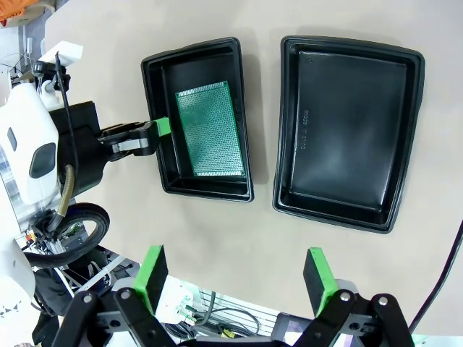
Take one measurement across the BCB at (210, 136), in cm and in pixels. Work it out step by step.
Real span ~ 12.0 cm
Edges: (201, 87), (218, 175)
Span in the image = sqrt((218 - 201)**2 + (175 - 87)**2) = 90 px
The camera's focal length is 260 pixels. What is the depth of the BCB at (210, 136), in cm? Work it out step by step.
Distance = focal length * real span / span in the image = 260 * 12.0 / 90 = 34.7 cm
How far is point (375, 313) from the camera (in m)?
0.077
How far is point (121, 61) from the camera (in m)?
0.356
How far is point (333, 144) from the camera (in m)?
0.266
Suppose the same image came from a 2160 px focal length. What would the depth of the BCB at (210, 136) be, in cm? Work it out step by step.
Distance = focal length * real span / span in the image = 2160 * 12.0 / 90 = 288.0 cm
